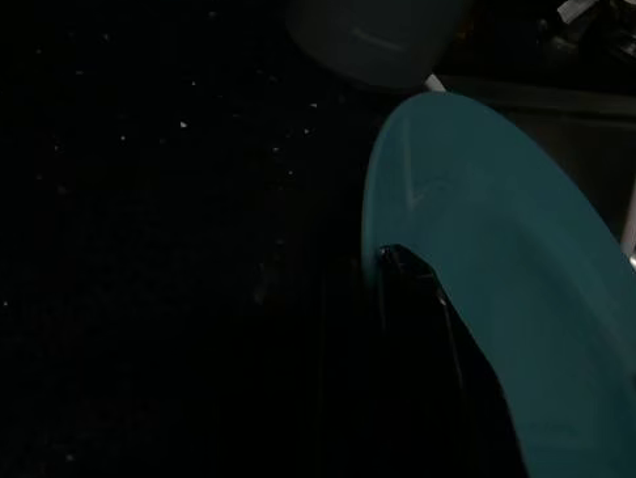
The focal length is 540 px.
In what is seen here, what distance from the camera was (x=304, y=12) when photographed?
1.032ft

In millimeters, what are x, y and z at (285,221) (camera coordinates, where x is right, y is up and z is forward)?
(-13, 7, 220)

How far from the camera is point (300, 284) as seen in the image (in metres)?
0.199

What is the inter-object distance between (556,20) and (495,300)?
399 millimetres

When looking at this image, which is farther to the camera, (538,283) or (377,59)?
(377,59)

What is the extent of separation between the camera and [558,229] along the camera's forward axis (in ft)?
0.696

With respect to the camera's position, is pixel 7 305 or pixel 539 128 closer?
pixel 7 305

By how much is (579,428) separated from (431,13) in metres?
0.226

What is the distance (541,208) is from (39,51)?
0.231 meters

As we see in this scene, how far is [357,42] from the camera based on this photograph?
11.96 inches

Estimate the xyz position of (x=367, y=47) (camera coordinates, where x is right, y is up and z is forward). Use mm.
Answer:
(29, 112, 305)

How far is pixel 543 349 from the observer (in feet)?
0.627

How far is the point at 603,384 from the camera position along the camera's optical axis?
197 mm

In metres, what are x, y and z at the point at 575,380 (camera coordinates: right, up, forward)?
(0.093, -0.051, 0.192)

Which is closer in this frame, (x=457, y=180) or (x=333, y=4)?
(x=457, y=180)

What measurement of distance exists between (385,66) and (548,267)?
0.165m

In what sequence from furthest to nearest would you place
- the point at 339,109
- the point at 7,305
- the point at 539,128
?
the point at 539,128 > the point at 339,109 > the point at 7,305

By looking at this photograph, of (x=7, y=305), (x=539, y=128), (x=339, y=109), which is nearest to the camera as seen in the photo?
(x=7, y=305)

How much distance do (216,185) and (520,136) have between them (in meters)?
0.122

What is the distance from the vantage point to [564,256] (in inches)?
8.37

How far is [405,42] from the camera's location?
0.305 meters

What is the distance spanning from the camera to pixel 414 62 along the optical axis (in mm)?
321

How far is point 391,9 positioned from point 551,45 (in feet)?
0.857
